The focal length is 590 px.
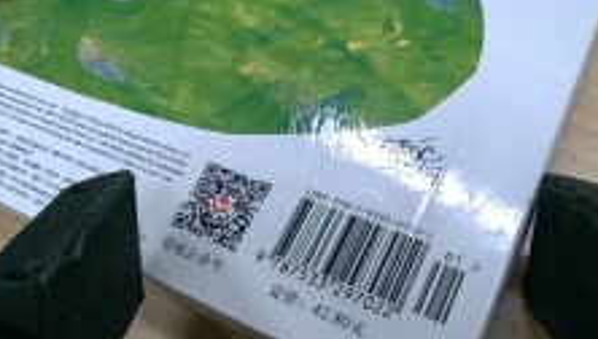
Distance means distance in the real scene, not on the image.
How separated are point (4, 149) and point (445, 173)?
0.279 ft

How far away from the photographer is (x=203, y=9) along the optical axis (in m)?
0.123

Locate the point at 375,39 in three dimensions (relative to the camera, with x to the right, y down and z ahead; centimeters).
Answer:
(1.4, -2.3, 10.6)

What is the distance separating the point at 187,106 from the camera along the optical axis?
0.107m

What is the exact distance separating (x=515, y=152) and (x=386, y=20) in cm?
3.5

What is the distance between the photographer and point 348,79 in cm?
10.3

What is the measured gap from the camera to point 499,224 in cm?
8.5

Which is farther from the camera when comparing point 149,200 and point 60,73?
point 60,73

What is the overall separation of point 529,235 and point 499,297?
0.018m

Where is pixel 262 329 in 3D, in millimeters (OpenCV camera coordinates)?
(-5, 24, 85)

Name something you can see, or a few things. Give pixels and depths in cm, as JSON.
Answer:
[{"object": "book", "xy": [254, 30], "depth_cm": 11.5}]

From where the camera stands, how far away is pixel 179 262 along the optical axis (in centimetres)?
9.3

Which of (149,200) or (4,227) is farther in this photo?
(4,227)

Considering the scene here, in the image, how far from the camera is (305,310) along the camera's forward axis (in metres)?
0.085

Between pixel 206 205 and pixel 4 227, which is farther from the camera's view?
pixel 4 227

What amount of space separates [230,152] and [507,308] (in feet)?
0.179

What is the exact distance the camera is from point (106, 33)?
0.417 ft

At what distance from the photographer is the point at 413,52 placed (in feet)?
0.338
